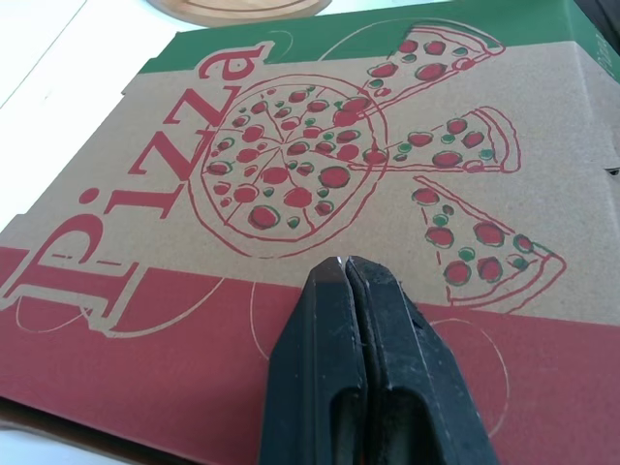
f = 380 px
(1) Estimate the real-world distance between pixel x=197, y=278 and pixel x=278, y=233.
Solution: 2.8 centimeters
(2) From where the camera stands, is pixel x=278, y=233 or pixel x=397, y=110 closer?
a) pixel x=397, y=110 b) pixel x=278, y=233
Solution: b
(3) Give an estimate of the distance between pixel x=303, y=77 and pixel x=173, y=387.
a) 23.7 centimeters b) 39.6 centimeters c) 14.2 centimeters d) 66.2 centimeters
Solution: c
(4) Tell me how far into the scene pixel x=197, y=278 sits, measured from the camera.
a) 4.0 centimeters b) 6.8 centimeters c) 11.7 centimeters d) 2.3 centimeters
Solution: c
(5) Is pixel x=303, y=77 farther from the camera than pixel x=547, y=383?
a) Yes b) No
Solution: a
(6) Taking 10 centimeters as the threshold, is pixel x=214, y=55 beyond it from the camera?
a) Yes b) No
Solution: a
(7) If I'm looking through this camera, how far away is pixel x=173, y=387?
a) 19.6 centimeters b) 9.5 centimeters
Solution: b
(8) What's the length of the vector from pixel x=547, y=383 to pixel x=214, y=55?
a) 91.1 centimeters b) 20.9 centimeters c) 55.8 centimeters d) 34.2 centimeters
Solution: b
